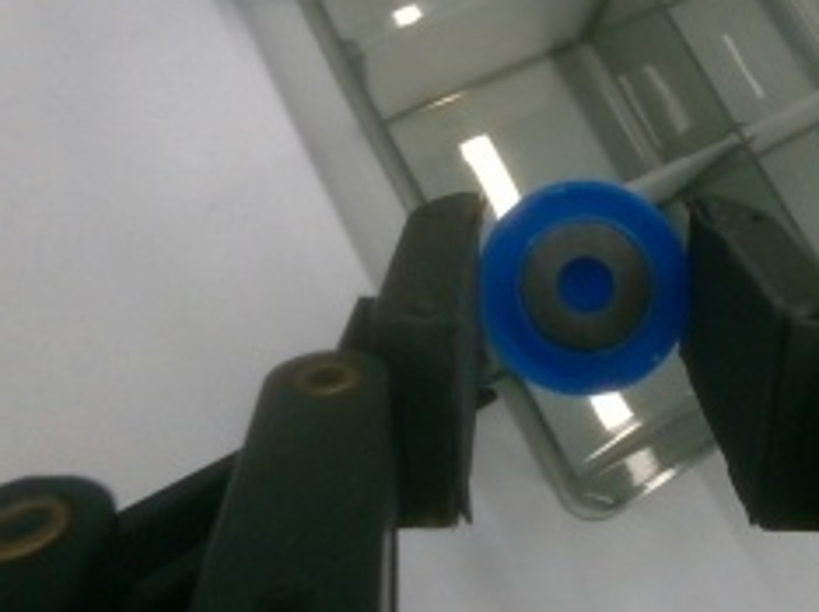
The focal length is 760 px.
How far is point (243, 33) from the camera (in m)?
0.188
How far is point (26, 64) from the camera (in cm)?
17.8
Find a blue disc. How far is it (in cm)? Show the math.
Location: (582, 288)
Edges: (584, 183), (584, 393)
Size in pixels = 393 − 183 = 210 px
Physical size ≈ 2.4 cm
Distance from the camera = focal length × physical size ÷ size in pixels = 760 × 2.4 ÷ 210 = 8.7 cm
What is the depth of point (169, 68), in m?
0.183
